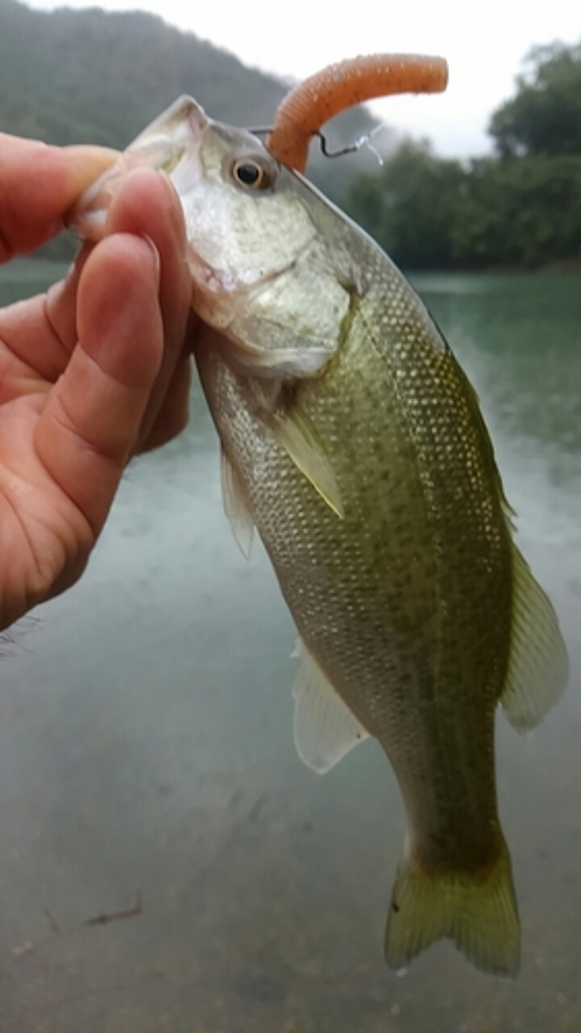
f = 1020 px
Input: How far is the fishing lure @ (346, 96) from where the picture was taken?
Output: Approx. 9.8 inches
Input: How far is the largemouth bass @ (367, 513) from where the picture was taken?
Output: Approx. 10.0 inches
Input: How far is the spot at pixel (290, 569) from where the picture was taken?
Output: Approx. 10.3 inches
Input: How far is the spot at pixel (381, 517) from where the picture was taken?
Output: Approx. 10.0 inches
